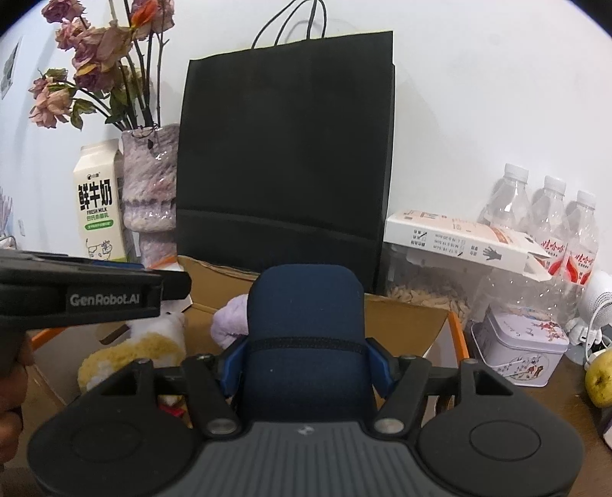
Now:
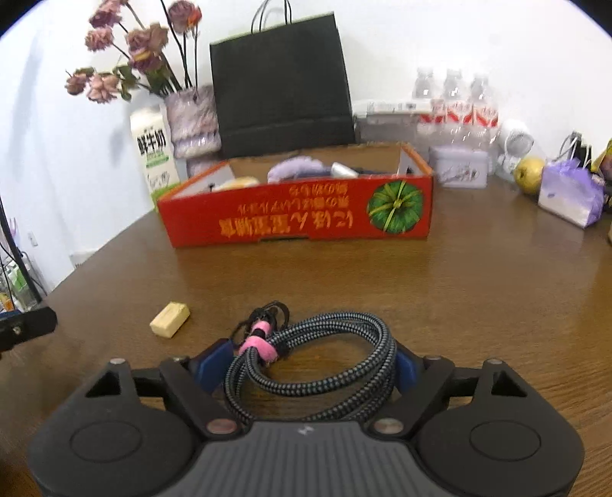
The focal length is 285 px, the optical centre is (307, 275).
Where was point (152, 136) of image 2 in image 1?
[96, 187]
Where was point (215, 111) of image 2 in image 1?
[176, 170]
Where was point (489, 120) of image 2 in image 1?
[580, 273]
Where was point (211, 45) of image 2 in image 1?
[191, 60]
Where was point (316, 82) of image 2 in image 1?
[334, 162]
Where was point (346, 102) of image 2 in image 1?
[377, 211]
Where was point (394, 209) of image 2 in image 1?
out of view
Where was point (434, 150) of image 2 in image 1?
[498, 327]
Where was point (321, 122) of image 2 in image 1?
[326, 237]
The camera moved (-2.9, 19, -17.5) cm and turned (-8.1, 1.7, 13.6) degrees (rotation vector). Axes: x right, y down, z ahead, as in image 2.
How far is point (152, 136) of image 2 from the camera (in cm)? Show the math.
Same point in image 1: (96, 187)
Lens distortion: too large to triangulate
Depth ≈ 46.6 cm
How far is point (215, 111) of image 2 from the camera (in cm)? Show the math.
Same point in image 1: (176, 170)
Lens distortion: too large to triangulate
Depth ≈ 48.0 cm
